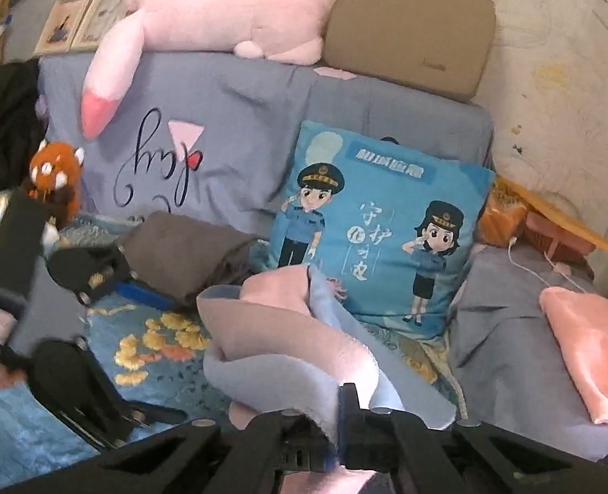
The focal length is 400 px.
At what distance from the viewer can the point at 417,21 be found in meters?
0.776

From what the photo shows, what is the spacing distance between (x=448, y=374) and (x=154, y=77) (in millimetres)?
932

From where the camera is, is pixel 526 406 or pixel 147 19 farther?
pixel 147 19

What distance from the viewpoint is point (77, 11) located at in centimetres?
92.8

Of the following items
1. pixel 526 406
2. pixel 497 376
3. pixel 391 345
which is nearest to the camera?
pixel 526 406

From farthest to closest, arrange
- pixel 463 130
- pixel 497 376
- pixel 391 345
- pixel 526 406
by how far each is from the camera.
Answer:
1. pixel 463 130
2. pixel 391 345
3. pixel 497 376
4. pixel 526 406

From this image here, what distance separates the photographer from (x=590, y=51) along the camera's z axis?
746mm

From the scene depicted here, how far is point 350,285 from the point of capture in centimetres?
73.1

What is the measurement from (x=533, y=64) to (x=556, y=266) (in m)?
0.520

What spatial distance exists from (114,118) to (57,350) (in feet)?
2.870

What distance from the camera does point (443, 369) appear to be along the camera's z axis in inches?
24.87

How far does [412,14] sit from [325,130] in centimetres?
34.7

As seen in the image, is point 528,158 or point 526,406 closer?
point 526,406

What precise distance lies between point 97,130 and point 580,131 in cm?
122.7

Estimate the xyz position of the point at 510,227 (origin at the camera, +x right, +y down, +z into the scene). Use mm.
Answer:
(417, -49, 738)

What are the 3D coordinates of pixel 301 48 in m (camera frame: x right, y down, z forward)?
(-0.015, -0.457, 0.839)

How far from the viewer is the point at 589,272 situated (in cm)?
73.6

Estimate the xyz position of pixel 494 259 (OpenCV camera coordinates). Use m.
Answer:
(0.344, 0.016, 0.672)

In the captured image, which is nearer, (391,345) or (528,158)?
(391,345)

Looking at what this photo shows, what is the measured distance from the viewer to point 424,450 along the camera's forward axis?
7.0cm

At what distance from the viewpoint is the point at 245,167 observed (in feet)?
2.947

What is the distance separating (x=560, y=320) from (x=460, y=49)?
62.4 centimetres

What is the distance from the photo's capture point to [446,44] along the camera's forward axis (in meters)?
0.771
